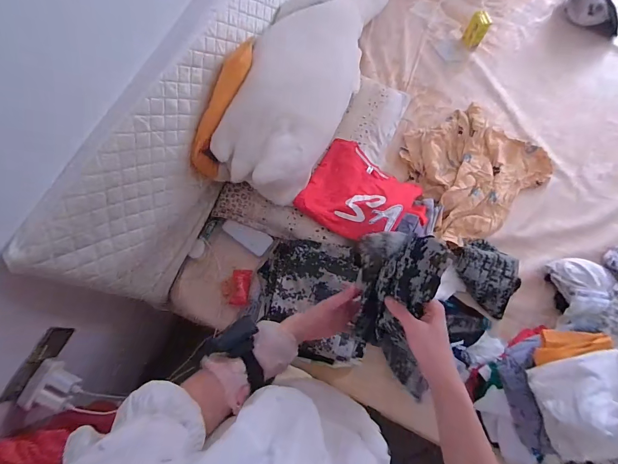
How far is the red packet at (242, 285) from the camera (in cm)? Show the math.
Opposite edges: (242, 269), (239, 306)
True size ~ 10.8 cm
Apparent size = sqrt((242 - 239)**2 + (306 - 269)**2) = 37 px
Focal length ~ 330 px
Depth = focal length * true size / apparent size = 330 * 10.8 / 37 = 96.3 cm
